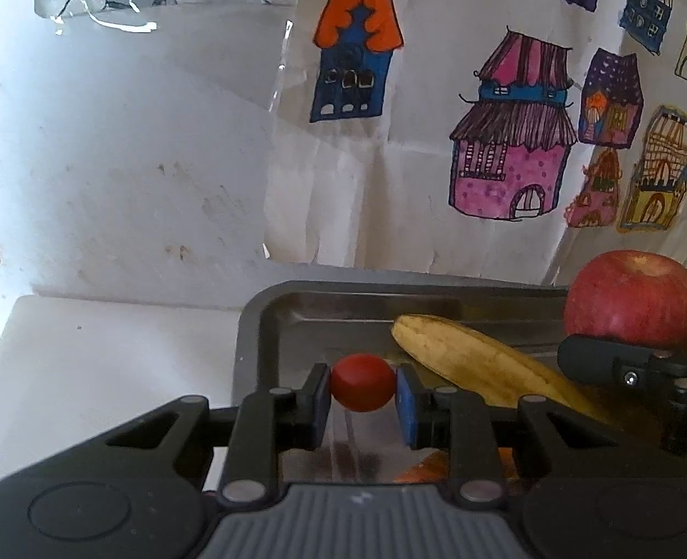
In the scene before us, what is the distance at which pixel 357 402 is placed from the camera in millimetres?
142

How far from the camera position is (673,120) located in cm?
20.5

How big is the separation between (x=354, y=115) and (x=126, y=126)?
0.407 ft

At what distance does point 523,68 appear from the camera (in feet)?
0.605

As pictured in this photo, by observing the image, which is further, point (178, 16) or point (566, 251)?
point (566, 251)

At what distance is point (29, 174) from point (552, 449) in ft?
0.916

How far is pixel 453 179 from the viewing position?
0.710 ft

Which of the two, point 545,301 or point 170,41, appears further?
point 545,301

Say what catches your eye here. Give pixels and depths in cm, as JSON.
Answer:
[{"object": "yellow banana", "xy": [474, 362], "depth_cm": 18.6}, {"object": "dull grey metal tray", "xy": [272, 323], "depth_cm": 22.3}, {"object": "white desk", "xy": [115, 362], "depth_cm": 19.2}, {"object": "small red cherry tomato", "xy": [362, 380], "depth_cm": 14.2}]

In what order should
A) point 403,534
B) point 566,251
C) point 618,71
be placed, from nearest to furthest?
point 403,534
point 618,71
point 566,251

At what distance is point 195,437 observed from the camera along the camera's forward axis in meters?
0.080

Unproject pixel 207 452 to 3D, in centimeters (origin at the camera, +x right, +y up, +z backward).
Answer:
(-3.3, -4.1, -8.6)

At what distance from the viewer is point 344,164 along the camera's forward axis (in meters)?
0.207

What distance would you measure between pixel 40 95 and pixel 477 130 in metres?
0.251

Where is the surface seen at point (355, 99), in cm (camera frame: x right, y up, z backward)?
(0.5, 9.2, -19.1)

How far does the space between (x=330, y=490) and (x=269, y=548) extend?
0.054ft

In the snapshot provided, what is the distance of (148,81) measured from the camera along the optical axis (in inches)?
6.79

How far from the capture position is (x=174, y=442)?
0.241 feet
